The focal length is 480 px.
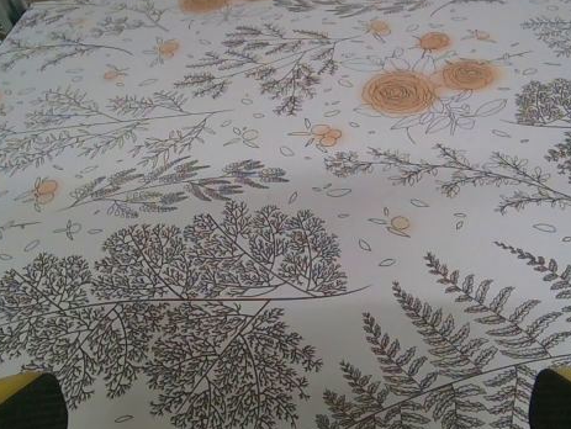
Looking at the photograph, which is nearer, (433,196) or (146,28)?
(433,196)

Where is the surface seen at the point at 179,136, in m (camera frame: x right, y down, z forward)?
(-0.058, -0.043, 0.262)

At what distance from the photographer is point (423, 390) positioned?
0.160 meters

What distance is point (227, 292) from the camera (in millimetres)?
194

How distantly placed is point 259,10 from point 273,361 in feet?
0.868

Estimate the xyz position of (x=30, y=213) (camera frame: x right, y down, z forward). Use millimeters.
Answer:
(-126, 0, 236)

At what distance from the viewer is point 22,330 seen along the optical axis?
7.59 inches

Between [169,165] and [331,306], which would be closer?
[331,306]

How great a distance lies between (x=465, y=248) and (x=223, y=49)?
0.206 meters

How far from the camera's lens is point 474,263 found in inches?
7.49

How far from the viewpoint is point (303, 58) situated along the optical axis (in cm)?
29.8

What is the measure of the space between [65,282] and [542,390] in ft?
0.607

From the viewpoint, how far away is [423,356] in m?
0.168

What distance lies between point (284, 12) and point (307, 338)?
24.8cm

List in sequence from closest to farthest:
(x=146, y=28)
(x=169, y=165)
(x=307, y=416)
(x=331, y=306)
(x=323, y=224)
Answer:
(x=307, y=416) → (x=331, y=306) → (x=323, y=224) → (x=169, y=165) → (x=146, y=28)

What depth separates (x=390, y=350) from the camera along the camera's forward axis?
0.171 metres

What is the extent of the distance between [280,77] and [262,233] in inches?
4.67

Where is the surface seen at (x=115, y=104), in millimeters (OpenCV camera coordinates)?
(-103, -67, 290)

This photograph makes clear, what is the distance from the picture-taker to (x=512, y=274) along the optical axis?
0.607 feet

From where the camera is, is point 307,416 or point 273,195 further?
point 273,195

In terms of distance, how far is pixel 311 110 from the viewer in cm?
26.4

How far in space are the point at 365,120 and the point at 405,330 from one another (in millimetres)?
121

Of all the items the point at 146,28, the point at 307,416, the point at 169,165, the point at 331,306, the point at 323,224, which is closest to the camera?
the point at 307,416
